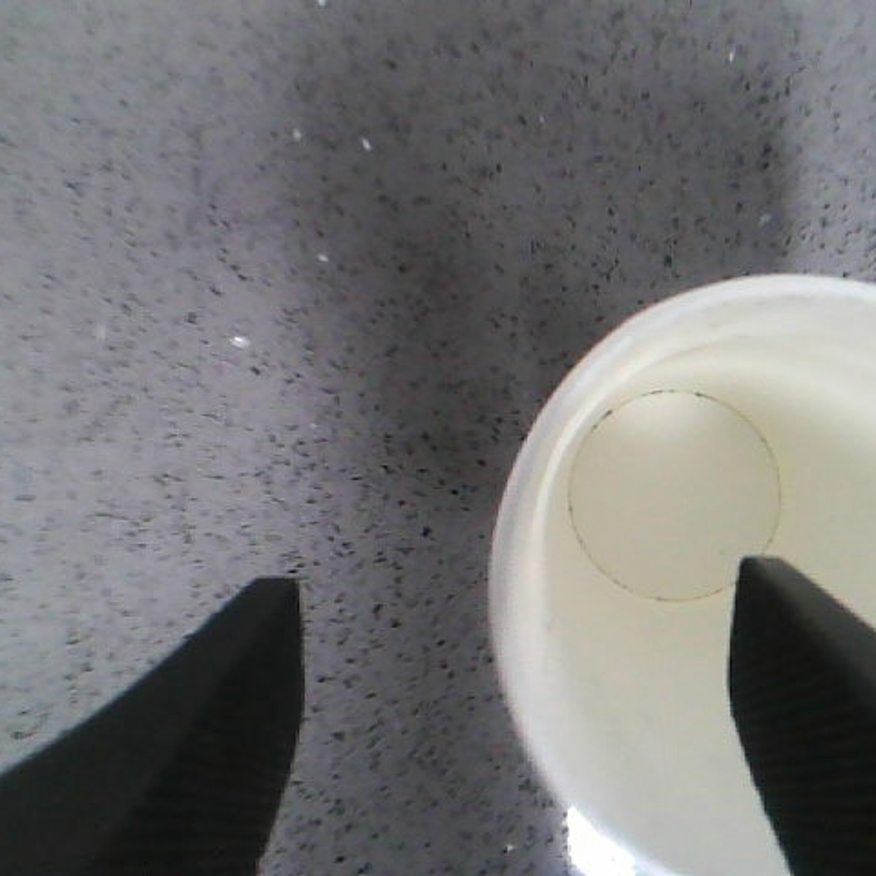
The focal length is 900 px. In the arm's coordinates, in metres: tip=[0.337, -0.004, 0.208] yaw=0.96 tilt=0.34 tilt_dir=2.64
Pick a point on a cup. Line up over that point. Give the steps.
Cup: at (834, 427)
Where the gripper would land: (519, 611)
Error right in the image ≈ 0.064 m
Error up in the image ≈ 0.023 m
Image right, in the arm's axes = (cos(yaw), sin(yaw)) = (cos(0.96), sin(0.96)) = (0.574, 0.819)
Image up, in the arm's axes = (-sin(yaw), cos(yaw)) = (-0.819, 0.574)
Move = error right · image right + error up · image up = 0.064 · (0.574, 0.819) + 0.023 · (-0.819, 0.574) = (0.018, 0.066) m
New position = tip + move = (0.337, -0.004) + (0.018, 0.066) = (0.355, 0.062) m
Distance to move = √(0.018² + 0.066²) = 0.068 m
Lined up to begin with (within 0.02 m)? 0.068 ≥ 0.02, so no
